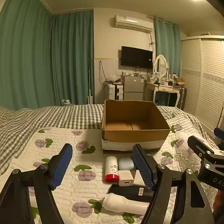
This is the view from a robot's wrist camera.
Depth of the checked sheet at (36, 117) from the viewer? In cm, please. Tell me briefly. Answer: The camera is 45.3 cm from the checked sheet at (36, 117).
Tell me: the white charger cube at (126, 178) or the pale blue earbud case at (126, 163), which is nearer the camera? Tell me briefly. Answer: The white charger cube is in front.
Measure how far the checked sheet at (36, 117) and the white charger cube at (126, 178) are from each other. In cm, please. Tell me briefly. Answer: Around 50.2 cm.
